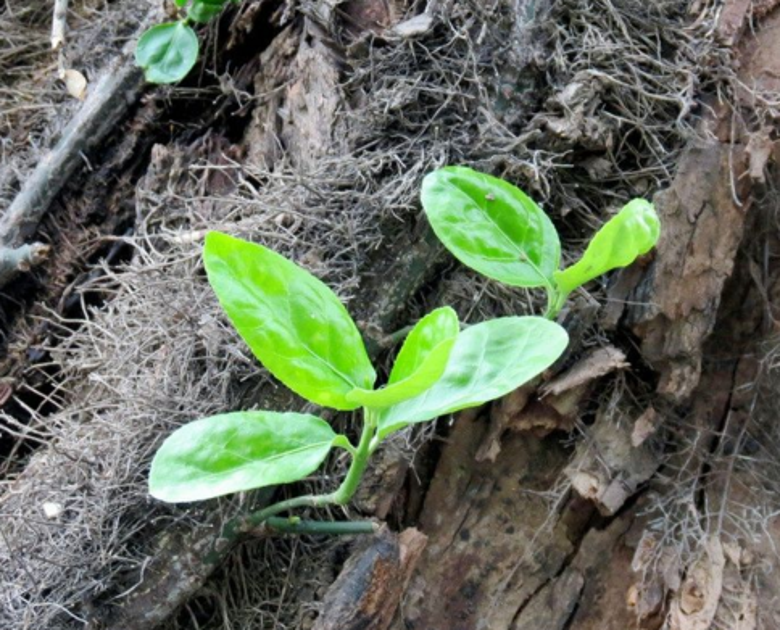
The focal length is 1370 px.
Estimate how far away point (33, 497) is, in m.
0.389
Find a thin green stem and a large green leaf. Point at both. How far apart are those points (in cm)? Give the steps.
Thin green stem: pixel (336, 495), depth ≈ 34.2 cm
Large green leaf: pixel (482, 368), depth ≈ 32.5 cm
Offset across the image ≈ 4.8 cm
Depth offset = 34.2 - 32.5 = 1.7 cm
Straight-line distance = sqrt(offset across the image^2 + depth offset^2) = sqrt(4.8^2 + 1.7^2) = 5.1 cm
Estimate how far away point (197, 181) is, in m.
0.458
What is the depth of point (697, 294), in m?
0.414
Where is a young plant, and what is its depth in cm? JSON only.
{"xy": [331, 381], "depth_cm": 32.2}
